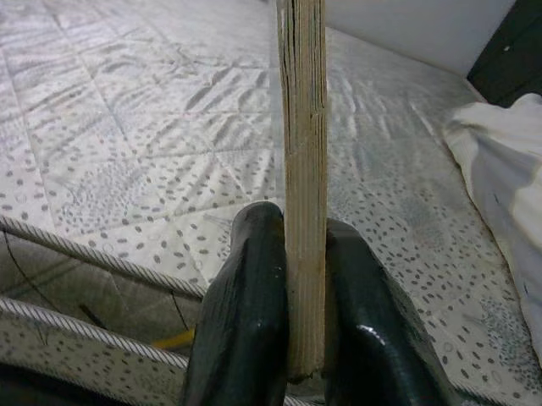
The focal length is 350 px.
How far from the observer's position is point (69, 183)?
0.351m

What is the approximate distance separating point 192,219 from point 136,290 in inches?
3.67

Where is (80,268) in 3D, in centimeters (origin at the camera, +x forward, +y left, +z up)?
(29.5, 16.5, -5.8)

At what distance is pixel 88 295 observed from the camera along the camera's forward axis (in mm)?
299

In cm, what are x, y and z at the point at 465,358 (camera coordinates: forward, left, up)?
(33.5, -18.8, -15.4)

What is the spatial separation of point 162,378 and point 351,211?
0.965 ft

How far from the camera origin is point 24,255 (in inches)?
11.57

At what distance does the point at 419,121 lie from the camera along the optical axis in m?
0.830

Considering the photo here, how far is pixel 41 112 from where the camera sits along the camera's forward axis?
423mm

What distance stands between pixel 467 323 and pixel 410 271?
0.078 m

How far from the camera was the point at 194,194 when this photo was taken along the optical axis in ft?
1.285

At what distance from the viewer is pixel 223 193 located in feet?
1.340

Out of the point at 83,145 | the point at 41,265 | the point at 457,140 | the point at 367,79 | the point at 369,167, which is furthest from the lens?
the point at 367,79

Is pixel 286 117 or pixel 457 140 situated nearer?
pixel 286 117

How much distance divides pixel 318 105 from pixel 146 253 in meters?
0.287

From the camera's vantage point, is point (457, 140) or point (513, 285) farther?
point (457, 140)

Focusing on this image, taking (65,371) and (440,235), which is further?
(440,235)

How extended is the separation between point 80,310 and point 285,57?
31.8 centimetres

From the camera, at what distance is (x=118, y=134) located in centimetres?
43.4

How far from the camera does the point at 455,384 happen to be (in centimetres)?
31.0

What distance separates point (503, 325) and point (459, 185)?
1.008ft

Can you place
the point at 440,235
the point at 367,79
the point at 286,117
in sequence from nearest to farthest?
1. the point at 286,117
2. the point at 440,235
3. the point at 367,79

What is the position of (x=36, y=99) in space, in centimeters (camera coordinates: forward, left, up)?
(44.2, 30.3, 13.1)
